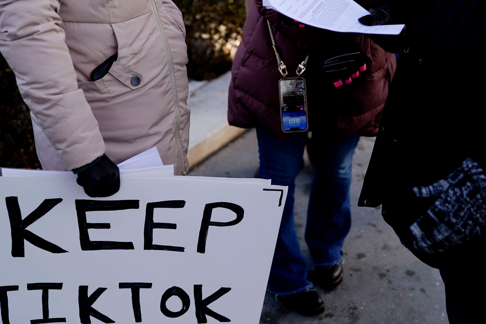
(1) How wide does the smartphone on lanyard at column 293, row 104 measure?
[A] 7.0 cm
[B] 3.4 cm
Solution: A
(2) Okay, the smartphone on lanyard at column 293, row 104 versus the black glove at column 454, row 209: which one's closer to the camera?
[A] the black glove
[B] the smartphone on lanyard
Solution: A
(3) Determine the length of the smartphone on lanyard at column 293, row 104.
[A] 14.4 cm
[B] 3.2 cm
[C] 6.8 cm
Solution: A
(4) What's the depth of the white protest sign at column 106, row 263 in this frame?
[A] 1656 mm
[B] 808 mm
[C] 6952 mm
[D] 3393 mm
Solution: A
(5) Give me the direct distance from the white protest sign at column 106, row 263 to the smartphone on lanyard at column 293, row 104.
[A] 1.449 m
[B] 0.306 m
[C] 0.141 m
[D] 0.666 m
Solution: D
